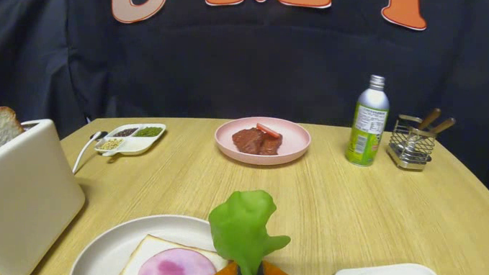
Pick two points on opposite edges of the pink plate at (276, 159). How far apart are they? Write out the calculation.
Real size ≈ 21.2 cm
Edge pixels: (216, 141), (310, 141)
Size in pixels = 310 - 216 = 94 px
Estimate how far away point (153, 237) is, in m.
0.246
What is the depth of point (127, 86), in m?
0.799
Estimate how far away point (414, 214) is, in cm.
31.6
